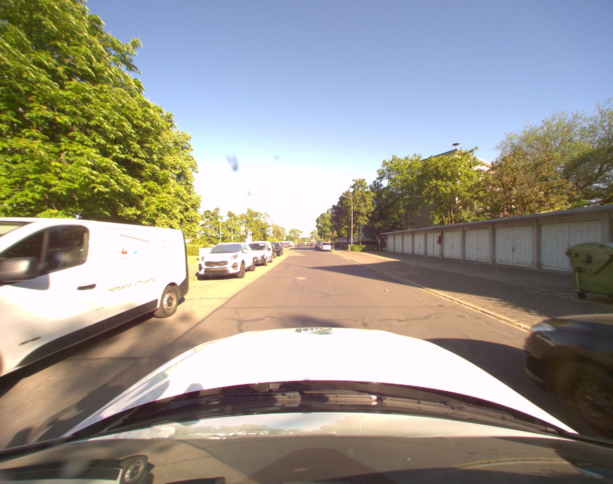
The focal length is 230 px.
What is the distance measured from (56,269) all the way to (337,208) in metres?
38.7

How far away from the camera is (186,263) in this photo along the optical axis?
561 cm

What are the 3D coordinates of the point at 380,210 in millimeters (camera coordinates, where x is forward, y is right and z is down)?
(38978, 11878, -5028)

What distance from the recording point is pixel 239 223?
2249 inches

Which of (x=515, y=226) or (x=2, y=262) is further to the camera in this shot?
(x=515, y=226)

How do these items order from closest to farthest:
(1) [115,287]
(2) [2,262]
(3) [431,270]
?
(2) [2,262] < (1) [115,287] < (3) [431,270]

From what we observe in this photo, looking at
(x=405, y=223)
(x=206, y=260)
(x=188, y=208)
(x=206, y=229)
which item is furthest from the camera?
(x=206, y=229)

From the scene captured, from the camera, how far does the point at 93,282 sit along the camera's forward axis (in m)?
3.13

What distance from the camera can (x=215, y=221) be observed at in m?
50.6

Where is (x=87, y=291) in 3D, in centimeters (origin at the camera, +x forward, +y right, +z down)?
(310, -302, 68)

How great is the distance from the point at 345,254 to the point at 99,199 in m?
24.5

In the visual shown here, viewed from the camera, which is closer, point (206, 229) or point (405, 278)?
point (405, 278)

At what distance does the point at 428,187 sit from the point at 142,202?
101 ft

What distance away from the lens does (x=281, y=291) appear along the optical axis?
723 centimetres

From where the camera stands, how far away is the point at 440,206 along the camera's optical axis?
36.0 metres

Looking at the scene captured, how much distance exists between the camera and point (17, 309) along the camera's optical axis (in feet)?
7.74

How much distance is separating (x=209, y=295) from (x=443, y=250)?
66.2 ft

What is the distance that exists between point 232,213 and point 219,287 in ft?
162

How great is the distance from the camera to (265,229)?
66.8 meters

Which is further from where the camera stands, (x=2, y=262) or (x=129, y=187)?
(x=129, y=187)

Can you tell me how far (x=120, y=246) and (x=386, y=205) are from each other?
42961 millimetres

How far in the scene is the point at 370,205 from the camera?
3788 cm

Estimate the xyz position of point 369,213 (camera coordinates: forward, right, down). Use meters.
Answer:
(37.34, 9.58, -4.39)
